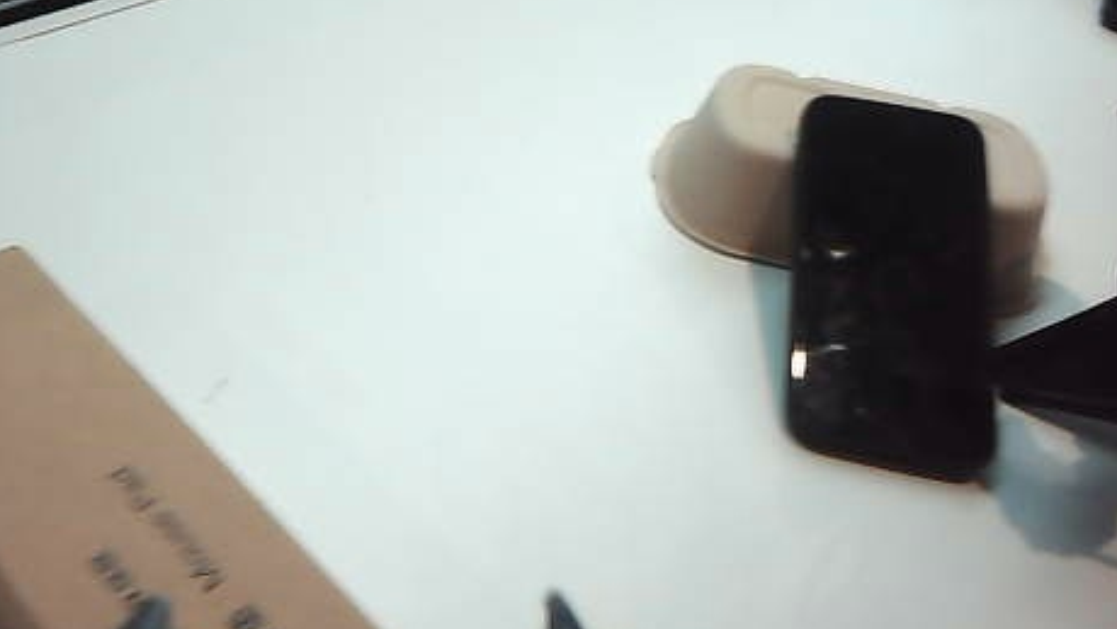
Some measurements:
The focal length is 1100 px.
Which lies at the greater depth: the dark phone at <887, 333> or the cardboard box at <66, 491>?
dark phone
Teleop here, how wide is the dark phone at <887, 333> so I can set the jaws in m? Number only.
0.080
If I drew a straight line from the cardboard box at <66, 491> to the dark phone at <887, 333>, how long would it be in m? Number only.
0.317
